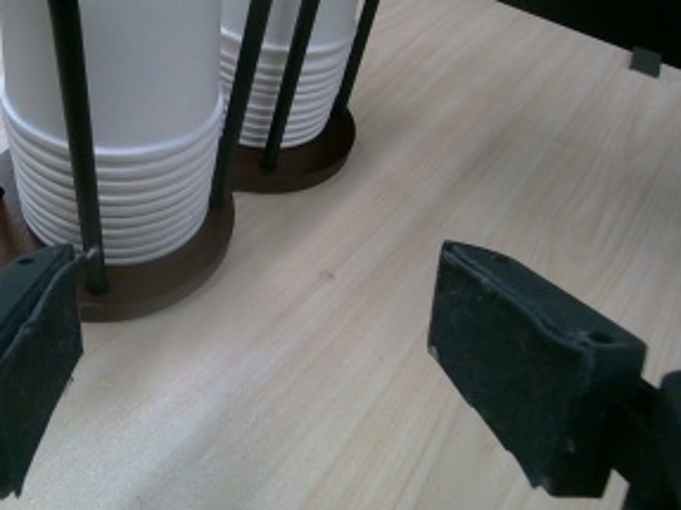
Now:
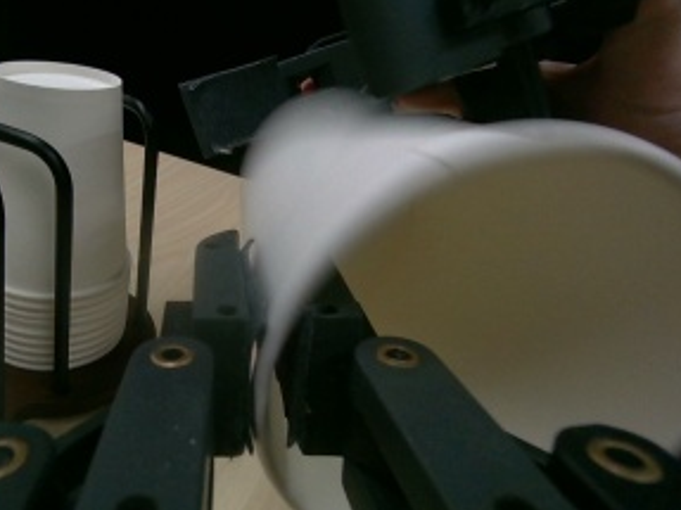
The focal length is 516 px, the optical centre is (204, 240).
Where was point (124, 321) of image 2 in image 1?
[330, 109]
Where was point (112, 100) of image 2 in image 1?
out of view
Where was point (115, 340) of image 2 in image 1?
[320, 126]
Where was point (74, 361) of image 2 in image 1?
[287, 141]
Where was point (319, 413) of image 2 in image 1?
on the gripper
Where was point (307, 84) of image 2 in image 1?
out of view
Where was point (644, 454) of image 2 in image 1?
on the gripper
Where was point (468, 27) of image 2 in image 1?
moved
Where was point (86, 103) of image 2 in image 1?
out of view
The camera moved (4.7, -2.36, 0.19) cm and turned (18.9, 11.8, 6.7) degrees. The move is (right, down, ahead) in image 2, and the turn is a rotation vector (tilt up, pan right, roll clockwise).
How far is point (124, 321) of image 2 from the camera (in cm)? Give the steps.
Match in image 1: (330, 109)
Lens distortion: small
Without the rotation = (330, 109) rotated by (-18.9, -11.8, -6.7) degrees = (213, 276)
Disparity in x = 213 - 124 = 89 px
Pixels from centre = 213 - 204 = 9 px
Depth = (focal length * move right - pixels from centre * move ahead) / disparity = (516 * 4.7 - 9 * 0.19) / 89 = (2425.2 - 1.71) / 89 = 2423.49 / 89 = 27.2 cm
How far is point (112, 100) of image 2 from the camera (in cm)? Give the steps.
Match in image 1: out of view, so can't triangulate
Estimated depth: about 21.3 cm
